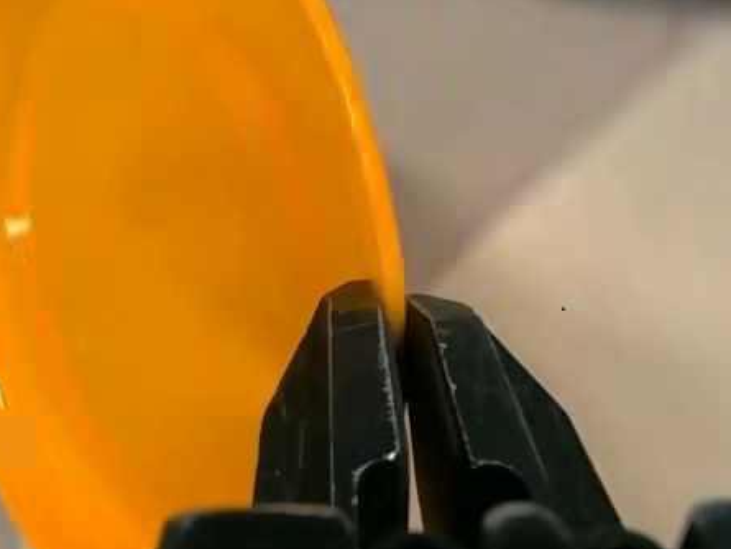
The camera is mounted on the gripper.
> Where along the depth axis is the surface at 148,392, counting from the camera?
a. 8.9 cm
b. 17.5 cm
b
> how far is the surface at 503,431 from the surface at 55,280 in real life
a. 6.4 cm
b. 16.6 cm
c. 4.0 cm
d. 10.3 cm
b
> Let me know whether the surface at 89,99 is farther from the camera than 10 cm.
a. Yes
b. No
a
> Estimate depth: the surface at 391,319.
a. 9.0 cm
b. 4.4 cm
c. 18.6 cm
a
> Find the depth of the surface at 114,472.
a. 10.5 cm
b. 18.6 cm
b
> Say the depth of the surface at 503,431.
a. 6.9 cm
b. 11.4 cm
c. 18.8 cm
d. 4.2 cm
a
